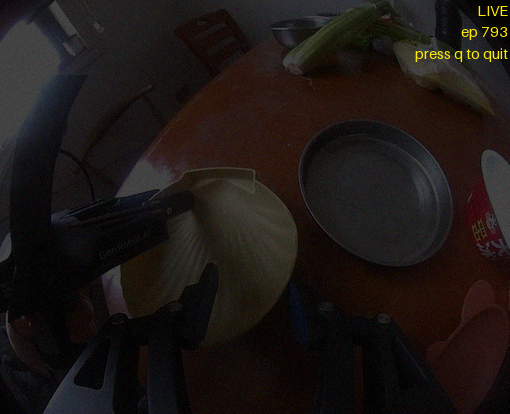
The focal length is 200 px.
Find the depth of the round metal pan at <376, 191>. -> 139 mm
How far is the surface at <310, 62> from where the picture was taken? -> 216 mm
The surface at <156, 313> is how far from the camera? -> 72 mm
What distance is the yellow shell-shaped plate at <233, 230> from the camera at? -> 147 mm
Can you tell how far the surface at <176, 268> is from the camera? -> 148 mm
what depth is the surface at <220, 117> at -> 243 mm
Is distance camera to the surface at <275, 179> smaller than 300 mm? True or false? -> true
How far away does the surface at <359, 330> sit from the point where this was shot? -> 65 mm
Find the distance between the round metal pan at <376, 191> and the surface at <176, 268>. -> 176 mm
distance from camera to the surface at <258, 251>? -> 131 mm
